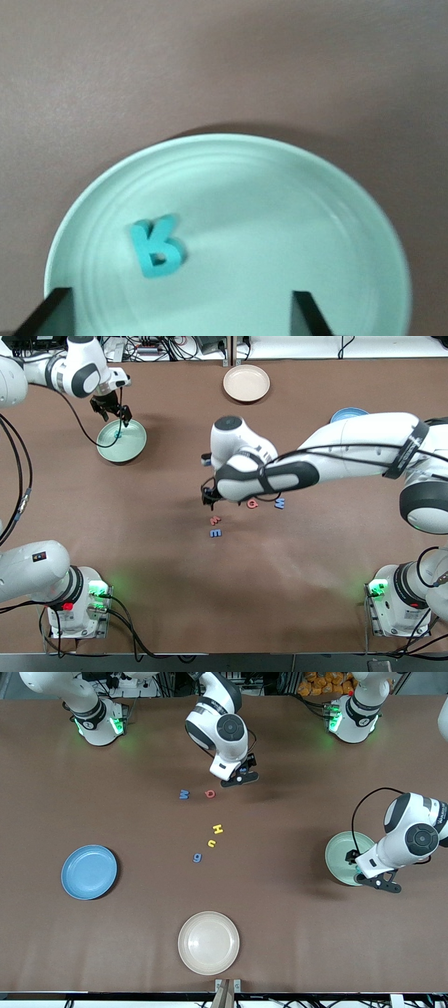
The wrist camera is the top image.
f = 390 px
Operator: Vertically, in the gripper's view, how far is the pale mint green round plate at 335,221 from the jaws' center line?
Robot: Up 1.0 in
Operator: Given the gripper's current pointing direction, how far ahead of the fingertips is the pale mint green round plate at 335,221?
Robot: ~2.1 in
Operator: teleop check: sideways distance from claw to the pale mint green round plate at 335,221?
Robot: Right 3.2 in
